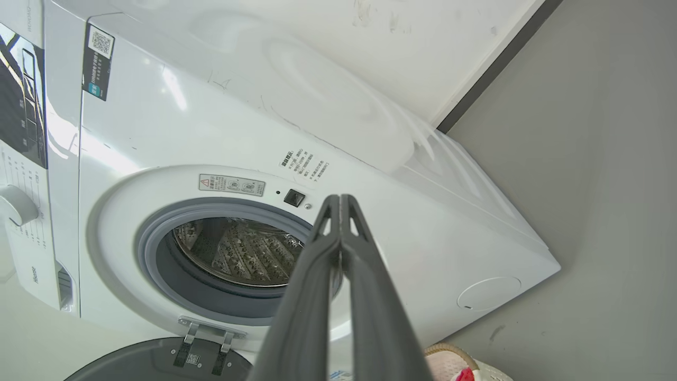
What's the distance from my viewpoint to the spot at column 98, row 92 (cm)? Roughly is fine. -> 25 centimeters
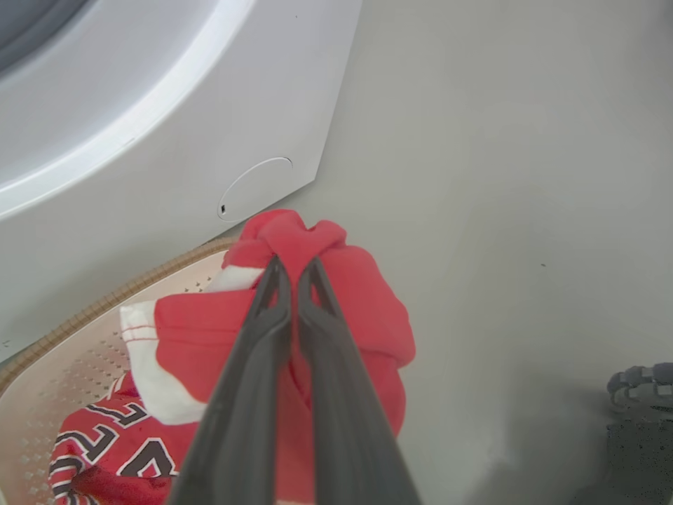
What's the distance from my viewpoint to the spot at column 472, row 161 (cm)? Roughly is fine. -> 63 centimeters
